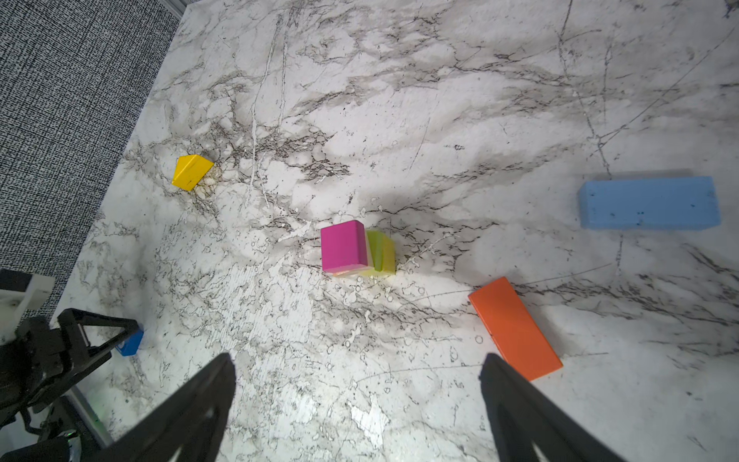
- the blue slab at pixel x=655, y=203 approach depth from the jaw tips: 86 millimeters
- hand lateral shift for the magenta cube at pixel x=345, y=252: 8 millimeters to the left
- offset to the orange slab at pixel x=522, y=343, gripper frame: 111 millimeters to the right / 58 millimeters down / 57 millimeters forward
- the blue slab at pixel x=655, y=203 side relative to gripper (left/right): right
